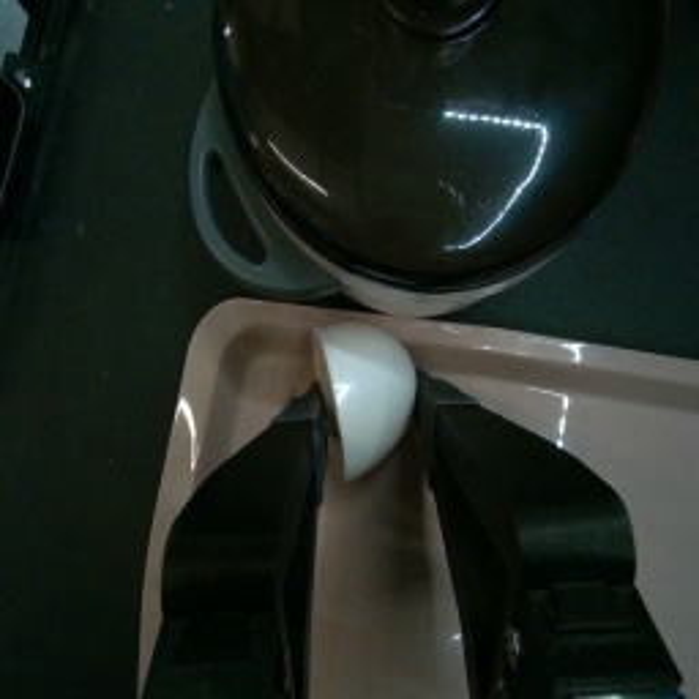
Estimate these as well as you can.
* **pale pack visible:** no
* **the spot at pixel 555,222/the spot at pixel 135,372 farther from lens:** the spot at pixel 135,372
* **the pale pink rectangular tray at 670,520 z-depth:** 148 mm
